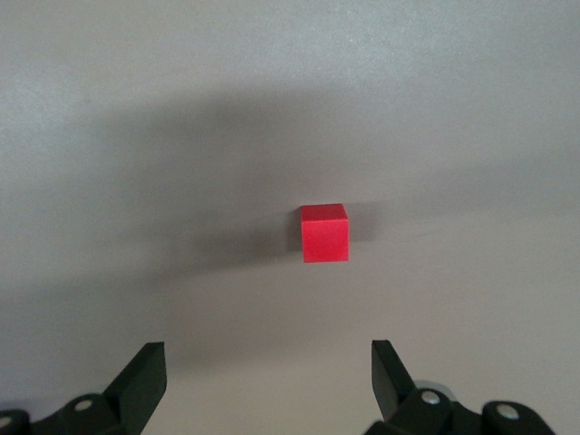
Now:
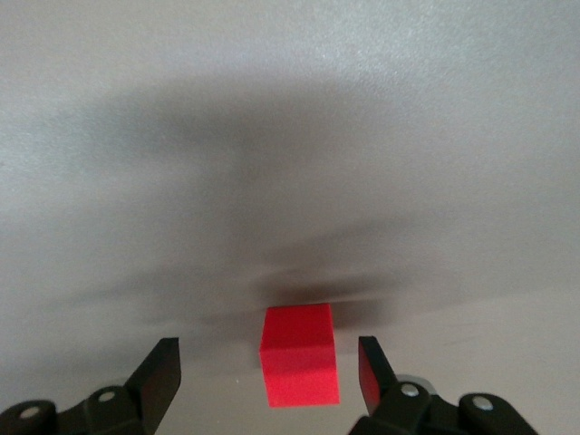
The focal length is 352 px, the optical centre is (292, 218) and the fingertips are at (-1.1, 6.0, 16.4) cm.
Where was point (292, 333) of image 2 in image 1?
[320, 215]
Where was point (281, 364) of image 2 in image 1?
[314, 231]
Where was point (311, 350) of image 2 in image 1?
[333, 221]
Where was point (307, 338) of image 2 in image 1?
[331, 217]
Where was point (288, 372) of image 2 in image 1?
[318, 236]
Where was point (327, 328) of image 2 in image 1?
[343, 213]
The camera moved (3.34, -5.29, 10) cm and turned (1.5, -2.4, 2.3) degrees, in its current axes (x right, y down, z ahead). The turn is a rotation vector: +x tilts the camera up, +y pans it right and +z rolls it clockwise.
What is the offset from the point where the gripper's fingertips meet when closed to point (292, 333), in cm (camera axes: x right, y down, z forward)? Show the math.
Same point in image 1: (320, 215)
Lens distortion: small
Without the rotation = (320, 215) rotated by (-1.5, 2.4, -2.3) degrees = (335, 223)
Disparity in y = 223 − 333 = -110 px
Pixels from centre = 223 − 218 = 5 px
Depth = (focal length × move down − pixels from centre × move ahead) ÷ disparity = (352 × (-5.29) − 5 × 10) ÷ (-110) = (-1862.08 − 50) ÷ (-110) = -1912.08 ÷ (-110) = 17.4 cm
Right of the camera = (x − centre x) × depth ÷ focal length = (292 − 292) × 17.4 ÷ 352 = 0.0 cm
Down from the camera = (y − centre y) × depth ÷ focal length = (333 − 218) × 17.4 ÷ 352 = 5.7 cm
Offset = (right, down, depth) − fingertips = (0.0, 5.7, 17.4) − (-1.1, 6.0, 16.4) = (1.1, -0.3, 1.0) cm
Between the fingers? maybe
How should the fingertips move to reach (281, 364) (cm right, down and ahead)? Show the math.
Same point in image 1: (314, 231)
Lens distortion: small
Without the rotation = (314, 231) rotated by (-1.5, 2.4, -2.3) degrees = (330, 239)
Disparity in y = 239 − 364 = -125 px
Pixels from centre = 239 − 218 = 21 px
Depth = (focal length × move down − pixels from centre × move ahead) ÷ disparity = (352 × (-5.29) − 21 × 10) ÷ (-125) = (-1862.08 − 210) ÷ (-125) = -2072.08 ÷ (-125) = 16.6 cm
Right of the camera = (x − centre x) × depth ÷ focal length = (281 − 292) × 16.6 ÷ 352 = -0.5 cm
Down from the camera = (y − centre y) × depth ÷ focal length = (364 − 218) × 16.6 ÷ 352 = 6.9 cm
Offset = (right, down, depth) − fingertips = (-0.5, 6.9, 16.6) − (-1.1, 6.0, 16.4) = (0.6, 0.9, 0.2) cm
Between the fingers? yes
